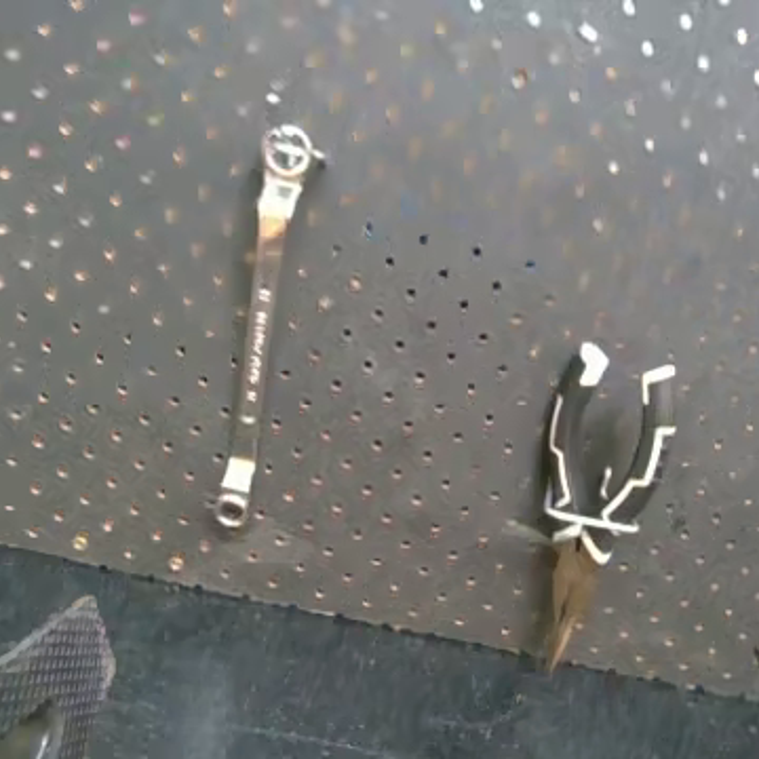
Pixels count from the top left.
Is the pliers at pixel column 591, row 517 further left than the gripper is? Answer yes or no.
No

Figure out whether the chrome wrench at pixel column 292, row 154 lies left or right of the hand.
Looks like left.

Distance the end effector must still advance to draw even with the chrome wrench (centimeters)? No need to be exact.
About 24 centimeters.

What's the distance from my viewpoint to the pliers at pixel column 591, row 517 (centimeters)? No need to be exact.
Roughly 33 centimeters.

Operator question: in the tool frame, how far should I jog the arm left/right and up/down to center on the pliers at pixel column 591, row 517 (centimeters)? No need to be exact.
The sideways and vertical offset from the gripper's axis to the pliers at pixel column 591, row 517 is 7 centimeters to the right and 13 centimeters down.

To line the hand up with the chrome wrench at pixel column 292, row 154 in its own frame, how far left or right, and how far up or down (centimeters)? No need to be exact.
You'd move 7 centimeters to the left and 3 centimeters up.

